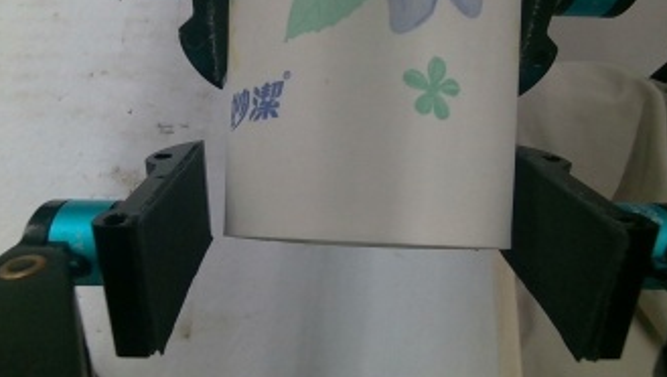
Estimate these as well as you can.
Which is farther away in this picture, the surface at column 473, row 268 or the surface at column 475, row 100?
surface at column 473, row 268
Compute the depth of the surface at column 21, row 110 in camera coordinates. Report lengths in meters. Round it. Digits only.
0.21
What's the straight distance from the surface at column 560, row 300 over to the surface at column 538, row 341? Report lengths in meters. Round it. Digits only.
0.30
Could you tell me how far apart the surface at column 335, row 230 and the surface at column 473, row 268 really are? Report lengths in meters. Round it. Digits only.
0.17
